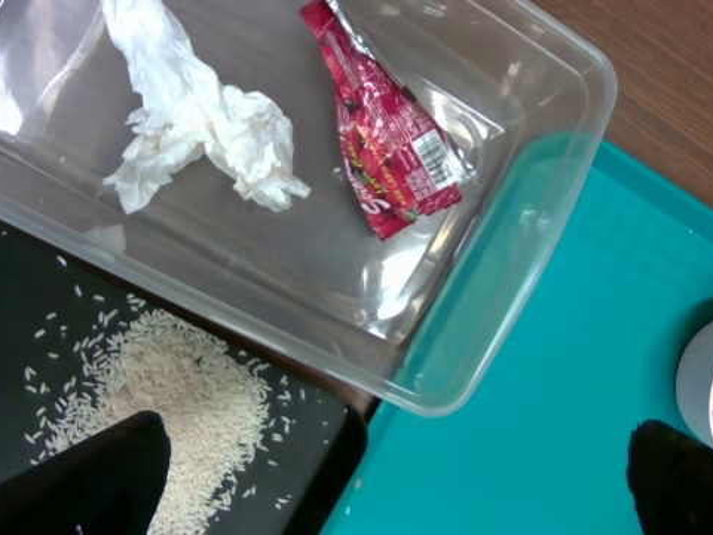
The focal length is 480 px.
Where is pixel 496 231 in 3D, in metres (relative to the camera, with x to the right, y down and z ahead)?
(0.087, -0.023, 0.292)

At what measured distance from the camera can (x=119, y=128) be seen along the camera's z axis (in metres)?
0.298

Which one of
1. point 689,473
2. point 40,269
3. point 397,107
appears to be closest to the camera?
point 689,473

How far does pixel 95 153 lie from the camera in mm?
299

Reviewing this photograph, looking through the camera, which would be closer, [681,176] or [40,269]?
[40,269]

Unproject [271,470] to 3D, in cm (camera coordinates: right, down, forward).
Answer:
(-5.4, 13.0, 31.4)

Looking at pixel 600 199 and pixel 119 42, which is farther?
pixel 600 199

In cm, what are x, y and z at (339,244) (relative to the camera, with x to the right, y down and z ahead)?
(-1.0, -1.5, 31.0)

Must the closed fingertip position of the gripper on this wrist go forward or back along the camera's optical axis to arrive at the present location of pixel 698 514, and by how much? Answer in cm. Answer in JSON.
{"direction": "back", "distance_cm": 2.4}

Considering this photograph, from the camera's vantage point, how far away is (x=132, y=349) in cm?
30.4

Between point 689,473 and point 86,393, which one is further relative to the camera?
point 86,393

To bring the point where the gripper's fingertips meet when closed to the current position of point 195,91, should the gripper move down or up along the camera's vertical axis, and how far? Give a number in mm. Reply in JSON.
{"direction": "up", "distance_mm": 119}

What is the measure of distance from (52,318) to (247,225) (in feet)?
0.414

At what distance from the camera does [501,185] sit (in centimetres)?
30.7

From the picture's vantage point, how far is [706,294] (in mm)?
326

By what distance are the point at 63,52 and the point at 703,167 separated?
424 mm

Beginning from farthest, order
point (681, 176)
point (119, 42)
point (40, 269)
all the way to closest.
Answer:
point (681, 176)
point (40, 269)
point (119, 42)

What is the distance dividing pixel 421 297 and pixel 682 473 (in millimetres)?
242

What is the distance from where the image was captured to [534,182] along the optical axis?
254 mm

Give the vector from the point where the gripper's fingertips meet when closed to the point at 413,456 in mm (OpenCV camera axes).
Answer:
(31, 92, 224)

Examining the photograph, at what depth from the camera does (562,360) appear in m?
0.322

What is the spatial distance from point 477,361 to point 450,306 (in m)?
0.088

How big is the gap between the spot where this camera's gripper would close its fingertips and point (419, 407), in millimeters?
120

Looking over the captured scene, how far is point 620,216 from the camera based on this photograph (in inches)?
12.57

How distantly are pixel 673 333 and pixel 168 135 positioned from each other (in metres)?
0.348

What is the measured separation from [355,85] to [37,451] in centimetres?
28.6

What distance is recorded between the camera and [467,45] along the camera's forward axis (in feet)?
0.947
